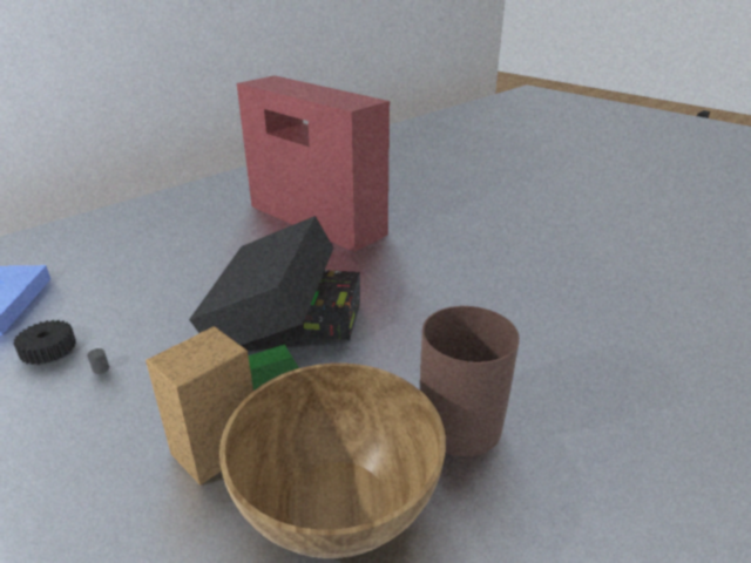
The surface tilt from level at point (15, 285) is 0 deg.
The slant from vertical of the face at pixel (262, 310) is 0 deg.
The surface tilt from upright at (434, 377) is 0 deg.
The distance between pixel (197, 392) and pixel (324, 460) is 11cm.
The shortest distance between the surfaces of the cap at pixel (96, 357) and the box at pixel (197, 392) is 13cm.
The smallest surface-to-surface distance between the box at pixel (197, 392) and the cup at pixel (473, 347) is 12cm.
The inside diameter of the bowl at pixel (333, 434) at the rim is 13cm.
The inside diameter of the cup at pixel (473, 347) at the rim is 7cm.
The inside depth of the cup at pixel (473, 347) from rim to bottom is 8cm.
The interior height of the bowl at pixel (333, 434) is 6cm.
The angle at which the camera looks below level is 31 deg.
